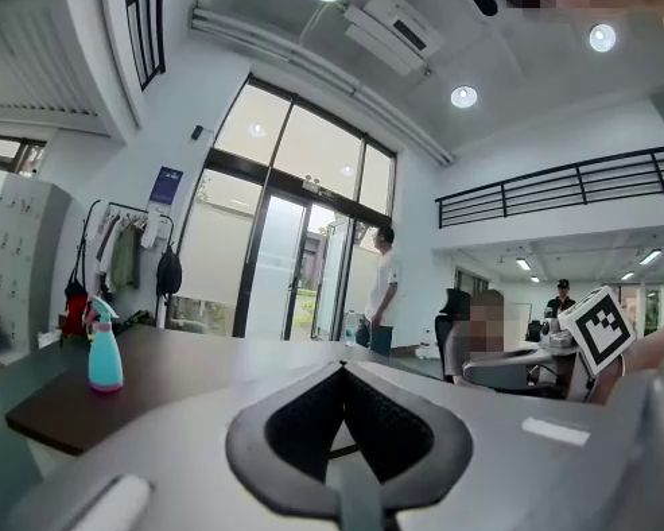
Input: Is it the case that pixel [379, 140] lies farther from the camera than pixel [364, 85]?
Output: Yes
Input: Depth reading at pixel [266, 231], in metres?
Output: 2.86 meters
Input: How far is pixel [520, 280] from me, looking through this camera, in metres?
Output: 5.03 meters
